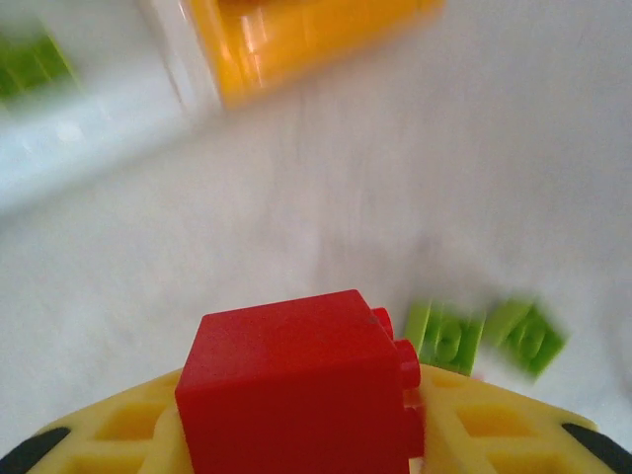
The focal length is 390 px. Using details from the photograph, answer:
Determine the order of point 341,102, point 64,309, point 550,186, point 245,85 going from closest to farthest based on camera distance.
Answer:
point 245,85
point 64,309
point 341,102
point 550,186

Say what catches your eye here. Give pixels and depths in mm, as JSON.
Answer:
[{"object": "red lego", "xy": [296, 375], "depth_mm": 65}]

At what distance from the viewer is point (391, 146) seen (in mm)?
214

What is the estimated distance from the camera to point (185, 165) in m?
0.19

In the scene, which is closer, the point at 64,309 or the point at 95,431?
the point at 95,431

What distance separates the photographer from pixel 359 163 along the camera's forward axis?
8.27 inches

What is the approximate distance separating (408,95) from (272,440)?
19.9 centimetres

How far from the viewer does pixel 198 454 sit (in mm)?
65

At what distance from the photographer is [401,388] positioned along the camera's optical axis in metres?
0.07

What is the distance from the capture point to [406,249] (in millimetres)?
213

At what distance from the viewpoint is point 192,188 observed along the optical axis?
7.65 inches

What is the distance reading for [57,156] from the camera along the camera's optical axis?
0.15m

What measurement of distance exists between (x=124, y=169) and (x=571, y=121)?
0.844ft

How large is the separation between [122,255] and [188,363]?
134 millimetres

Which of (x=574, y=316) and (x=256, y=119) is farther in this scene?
(x=574, y=316)

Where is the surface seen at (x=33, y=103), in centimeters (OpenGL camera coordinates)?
(-11.6, 5.7, -16.1)

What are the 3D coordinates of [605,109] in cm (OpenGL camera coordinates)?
(18.4, 8.1, -23.9)
